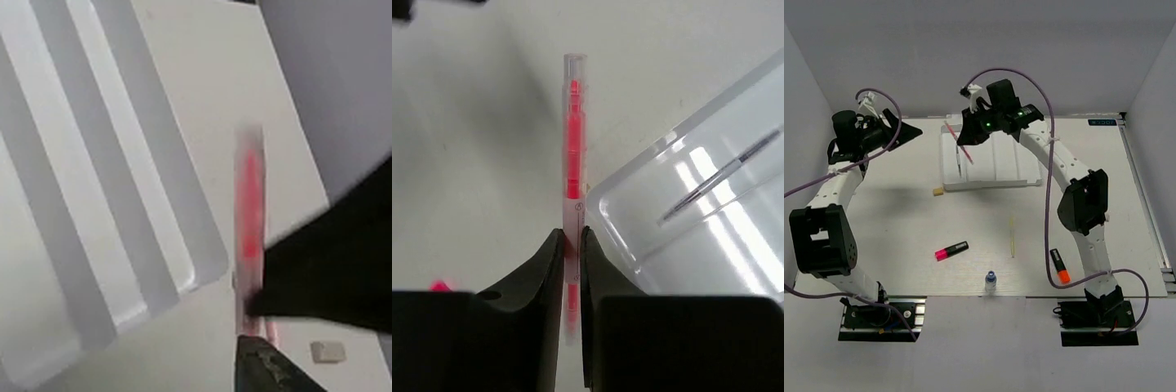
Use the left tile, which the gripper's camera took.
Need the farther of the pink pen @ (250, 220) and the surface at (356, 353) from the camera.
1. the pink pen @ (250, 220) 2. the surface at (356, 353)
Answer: 2
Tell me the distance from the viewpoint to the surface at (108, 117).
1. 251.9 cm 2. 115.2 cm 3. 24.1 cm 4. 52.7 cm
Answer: 4
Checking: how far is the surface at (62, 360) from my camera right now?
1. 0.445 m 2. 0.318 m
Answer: 1
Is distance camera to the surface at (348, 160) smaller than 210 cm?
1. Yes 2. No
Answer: 1
